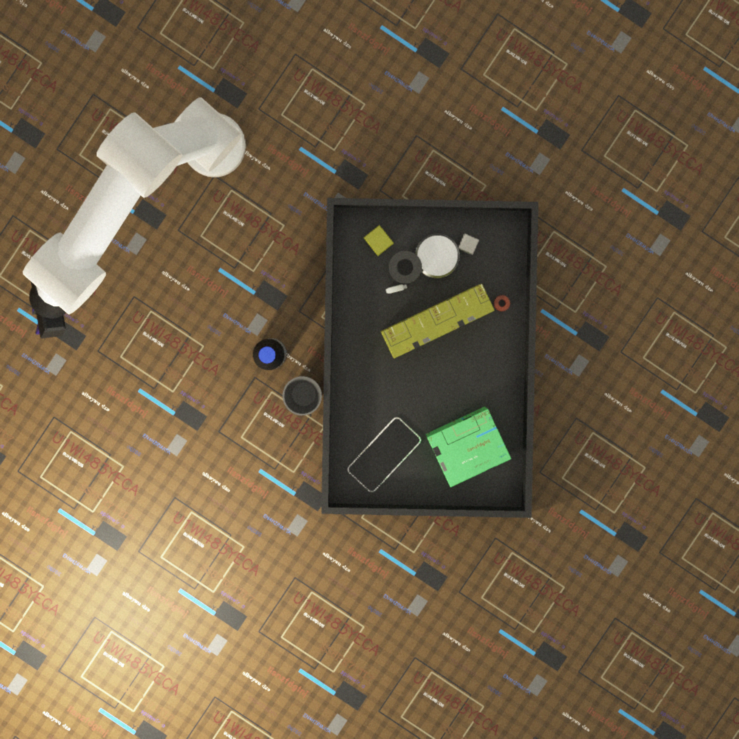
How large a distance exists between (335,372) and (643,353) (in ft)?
1.964

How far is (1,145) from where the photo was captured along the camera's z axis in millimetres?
3180

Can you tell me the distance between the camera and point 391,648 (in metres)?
3.210

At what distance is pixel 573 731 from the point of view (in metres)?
3.215

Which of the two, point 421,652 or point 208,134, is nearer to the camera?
point 208,134

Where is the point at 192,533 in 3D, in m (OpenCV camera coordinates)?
(-0.345, 0.320, 3.203)

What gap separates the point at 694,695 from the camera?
10.542ft

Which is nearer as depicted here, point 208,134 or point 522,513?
point 208,134

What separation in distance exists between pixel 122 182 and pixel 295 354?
0.698 meters

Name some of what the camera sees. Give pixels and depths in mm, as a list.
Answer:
- can [437, 255]: 3150 mm

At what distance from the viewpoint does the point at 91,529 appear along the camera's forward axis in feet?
10.505

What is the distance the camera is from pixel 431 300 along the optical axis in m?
3.187

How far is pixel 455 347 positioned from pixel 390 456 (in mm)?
246

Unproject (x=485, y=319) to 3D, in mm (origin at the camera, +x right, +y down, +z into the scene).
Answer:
(226, -97, 3188)

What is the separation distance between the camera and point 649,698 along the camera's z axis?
10.542ft

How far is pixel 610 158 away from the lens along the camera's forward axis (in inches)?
125.31

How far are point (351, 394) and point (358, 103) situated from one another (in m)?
0.564

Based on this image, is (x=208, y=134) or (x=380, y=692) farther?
(x=380, y=692)
